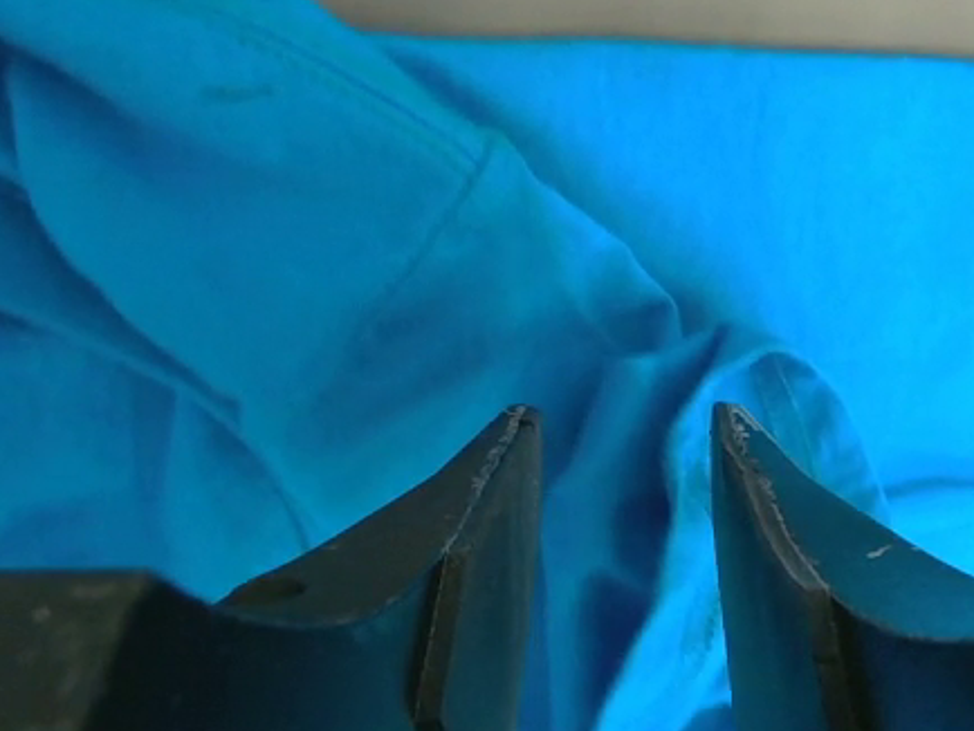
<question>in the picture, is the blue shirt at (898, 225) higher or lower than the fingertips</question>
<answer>Higher.</answer>
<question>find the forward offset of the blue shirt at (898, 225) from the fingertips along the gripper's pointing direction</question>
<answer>0.071 m.</answer>
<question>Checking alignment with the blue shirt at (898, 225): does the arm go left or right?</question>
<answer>Right.</answer>
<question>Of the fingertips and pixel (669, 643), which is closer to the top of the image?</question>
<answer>The fingertips.</answer>
